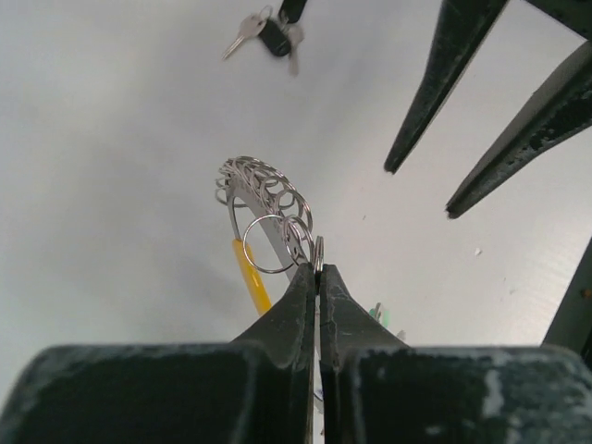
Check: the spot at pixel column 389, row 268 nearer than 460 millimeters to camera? yes
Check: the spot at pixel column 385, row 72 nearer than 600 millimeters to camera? yes
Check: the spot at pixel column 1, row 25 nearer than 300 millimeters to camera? no
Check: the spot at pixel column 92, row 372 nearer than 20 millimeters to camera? no
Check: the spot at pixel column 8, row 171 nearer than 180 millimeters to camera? no
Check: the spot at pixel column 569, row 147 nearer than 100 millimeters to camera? no
